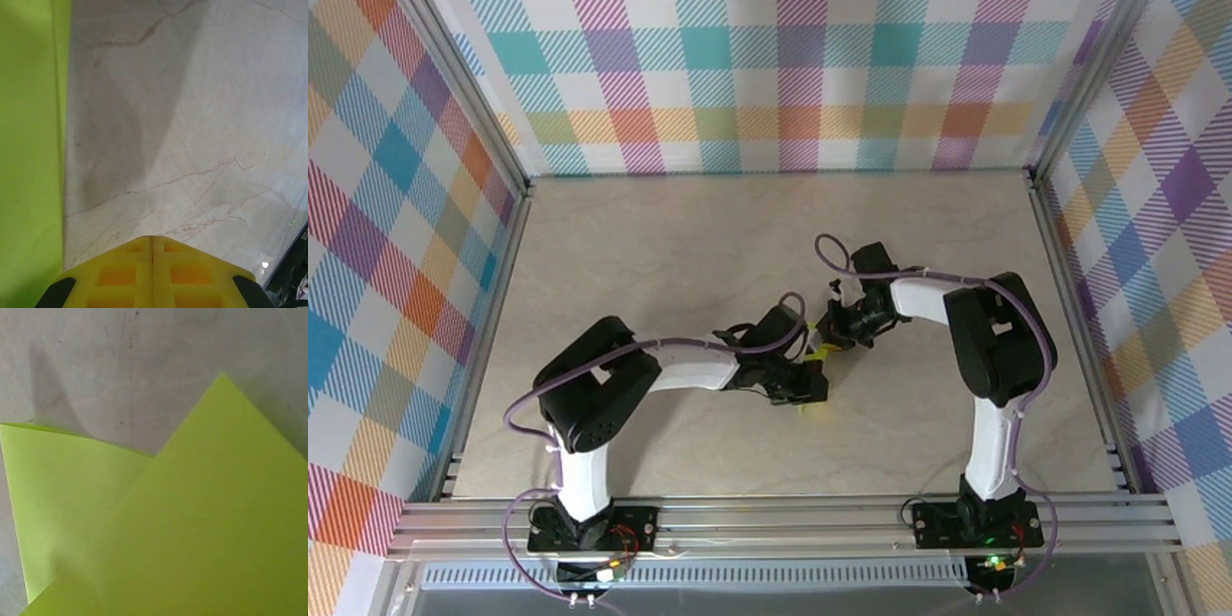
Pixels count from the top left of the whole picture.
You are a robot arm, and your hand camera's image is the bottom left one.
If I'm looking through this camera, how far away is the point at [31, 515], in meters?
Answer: around 0.093 meters
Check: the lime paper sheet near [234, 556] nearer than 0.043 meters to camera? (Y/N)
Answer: N
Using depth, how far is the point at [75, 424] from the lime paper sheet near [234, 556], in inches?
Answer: around 1.4 inches
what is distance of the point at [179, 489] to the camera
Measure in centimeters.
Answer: around 6.6 centimeters
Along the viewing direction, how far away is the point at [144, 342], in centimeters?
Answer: around 6.4 centimeters
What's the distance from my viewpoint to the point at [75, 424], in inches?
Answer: around 3.0 inches
